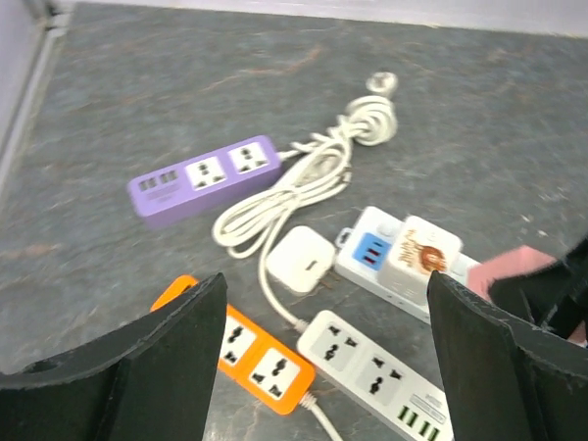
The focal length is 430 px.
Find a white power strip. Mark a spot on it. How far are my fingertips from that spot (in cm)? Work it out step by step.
Where the fingertips would meet: at (328, 285), depth ≈ 14.9 cm
White power strip: at (368, 373), depth ≈ 38.0 cm
Ahead = object depth - fingertip depth = 38.0 - 14.9 = 23.1 cm
Right of the fingertips ≈ 3.3 cm
Down from the fingertips ≈ 10.8 cm
Distance = sqrt(ahead^2 + right^2 + down^2) = sqrt(23.1^2 + 3.3^2 + 10.8^2) = 25.7 cm
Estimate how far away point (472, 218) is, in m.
0.500
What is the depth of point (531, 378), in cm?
7.5
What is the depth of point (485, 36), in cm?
64.6
